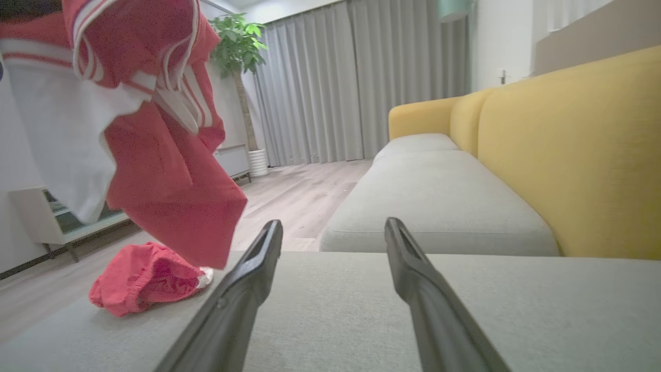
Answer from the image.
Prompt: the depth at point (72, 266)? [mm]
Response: Depth: 1516 mm.

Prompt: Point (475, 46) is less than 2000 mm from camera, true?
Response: no

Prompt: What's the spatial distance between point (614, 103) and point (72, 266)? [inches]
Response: Roughly 96.2 in in a straight line.

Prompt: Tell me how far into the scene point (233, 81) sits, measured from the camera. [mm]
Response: Estimated at 3435 mm.

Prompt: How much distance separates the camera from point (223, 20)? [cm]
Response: The camera is 293.6 cm from point (223, 20).

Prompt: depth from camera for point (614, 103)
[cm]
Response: Its depth is about 42.1 cm.

